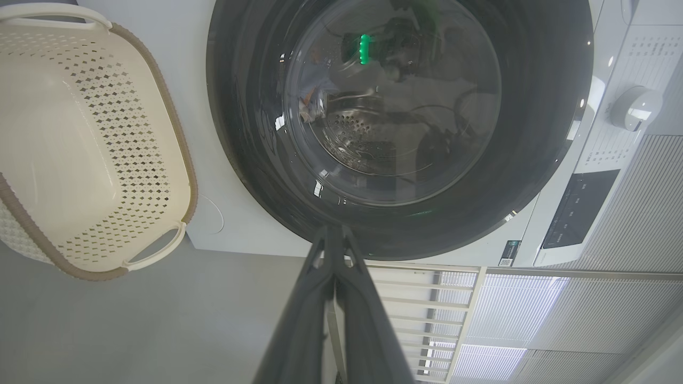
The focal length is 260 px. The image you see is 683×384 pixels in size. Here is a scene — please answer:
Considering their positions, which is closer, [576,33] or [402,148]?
[576,33]

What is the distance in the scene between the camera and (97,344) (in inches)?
15.32

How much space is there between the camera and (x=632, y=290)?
0.626 meters

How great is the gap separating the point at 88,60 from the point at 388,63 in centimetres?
39.3

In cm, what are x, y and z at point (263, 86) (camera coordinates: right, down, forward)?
(-10.5, -13.0, 34.1)

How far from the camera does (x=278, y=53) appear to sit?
1.074ft

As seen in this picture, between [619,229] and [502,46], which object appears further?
[619,229]

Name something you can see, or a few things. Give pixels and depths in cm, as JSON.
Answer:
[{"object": "drum", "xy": [359, 131], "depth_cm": 37.6}]

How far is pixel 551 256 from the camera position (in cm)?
44.7

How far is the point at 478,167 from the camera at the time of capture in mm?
355

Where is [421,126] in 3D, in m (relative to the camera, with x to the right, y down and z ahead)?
(0.106, -0.080, 0.357)

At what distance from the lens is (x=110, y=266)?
12.26 inches

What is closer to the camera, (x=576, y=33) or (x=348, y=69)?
(x=576, y=33)

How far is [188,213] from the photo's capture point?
41.9cm

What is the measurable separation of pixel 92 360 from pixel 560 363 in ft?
3.986

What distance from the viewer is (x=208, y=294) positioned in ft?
2.131

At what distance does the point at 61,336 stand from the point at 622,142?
830 millimetres

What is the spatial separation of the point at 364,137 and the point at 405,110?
0.067 m
